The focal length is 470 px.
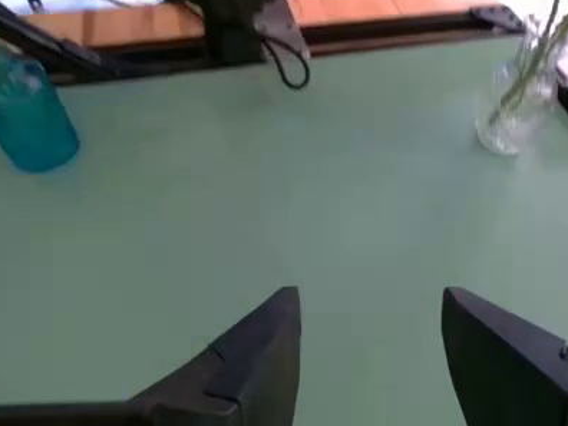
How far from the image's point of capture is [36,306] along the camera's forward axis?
1.239 feet

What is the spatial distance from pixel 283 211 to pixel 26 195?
230 mm

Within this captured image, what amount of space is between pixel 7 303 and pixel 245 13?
0.34 metres

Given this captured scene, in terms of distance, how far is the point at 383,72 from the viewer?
548 millimetres

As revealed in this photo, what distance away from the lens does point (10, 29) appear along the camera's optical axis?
1.490 feet

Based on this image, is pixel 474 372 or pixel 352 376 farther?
pixel 352 376

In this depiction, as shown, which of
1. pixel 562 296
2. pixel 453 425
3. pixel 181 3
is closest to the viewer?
pixel 453 425

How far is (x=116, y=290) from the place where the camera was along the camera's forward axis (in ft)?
1.26

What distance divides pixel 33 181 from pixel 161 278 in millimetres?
167

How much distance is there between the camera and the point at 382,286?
0.38 meters

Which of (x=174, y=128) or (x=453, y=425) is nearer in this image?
(x=453, y=425)

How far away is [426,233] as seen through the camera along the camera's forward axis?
411mm

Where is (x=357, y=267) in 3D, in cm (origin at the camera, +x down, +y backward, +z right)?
(4.6, -39.1, 6.3)

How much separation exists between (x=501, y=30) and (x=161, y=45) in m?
0.43

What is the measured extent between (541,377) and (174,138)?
1.502 feet

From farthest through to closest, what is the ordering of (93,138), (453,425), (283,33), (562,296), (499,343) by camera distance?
(283,33)
(93,138)
(562,296)
(453,425)
(499,343)

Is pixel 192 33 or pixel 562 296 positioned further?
pixel 192 33

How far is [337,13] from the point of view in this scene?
60.8 cm

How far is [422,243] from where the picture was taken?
0.41 m

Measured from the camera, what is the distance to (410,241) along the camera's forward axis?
0.41m

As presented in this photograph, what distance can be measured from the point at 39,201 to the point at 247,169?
0.19m

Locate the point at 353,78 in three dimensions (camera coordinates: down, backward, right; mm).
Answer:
(-157, -540, 82)

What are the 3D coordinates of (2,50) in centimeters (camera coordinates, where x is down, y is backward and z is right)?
(-13.2, -41.0, -22.8)
